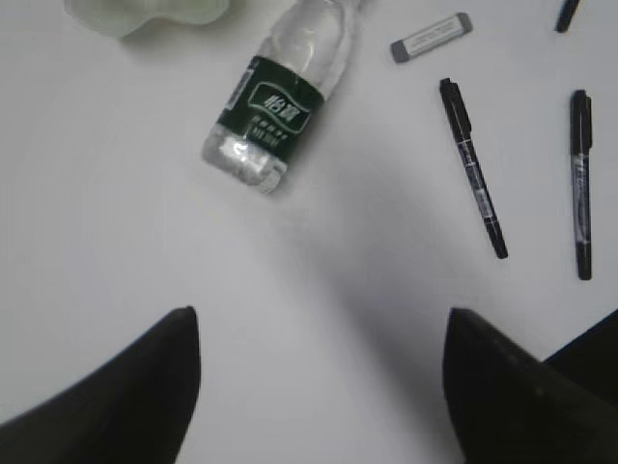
Q1. How far does point (x=405, y=403) lie from the point of view of this shot?
A1. 35.4 centimeters.

Q2. How far into the scene is point (x=294, y=131), counting from the camera?
A2. 31.9 centimeters.

Q3. How far back from the lens is point (x=411, y=431)?
A3. 35.4 centimeters.

